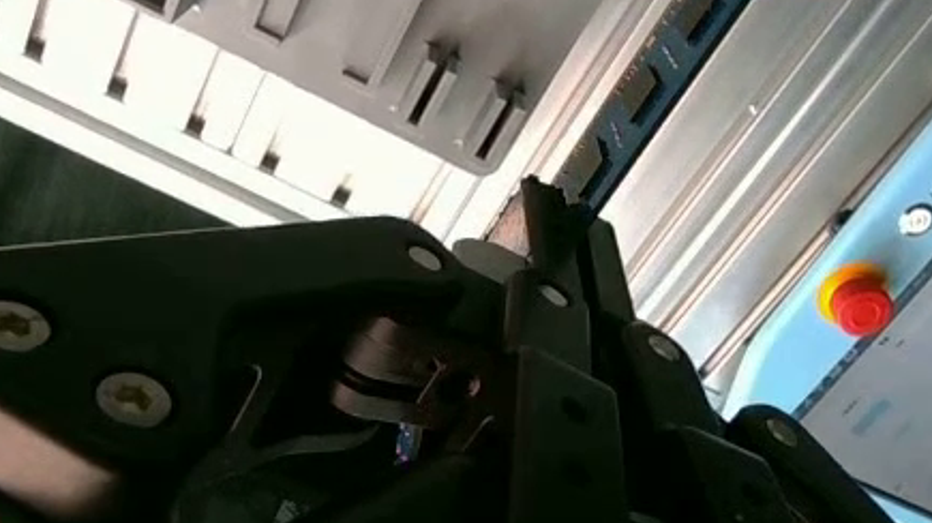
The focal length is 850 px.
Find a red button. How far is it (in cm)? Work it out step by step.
Position in the image: (864, 309)
Edge pixels: (849, 280), (873, 333)
Apparent size = √((873 - 849)² + (333 - 280)²) = 58 px
Physical size ≈ 3.0 cm
Distance = focal length · physical size / apparent size = 850 · 3.0 / 58 = 44.0 cm
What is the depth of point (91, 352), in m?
0.08
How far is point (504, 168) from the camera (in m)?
0.44
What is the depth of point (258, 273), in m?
0.10
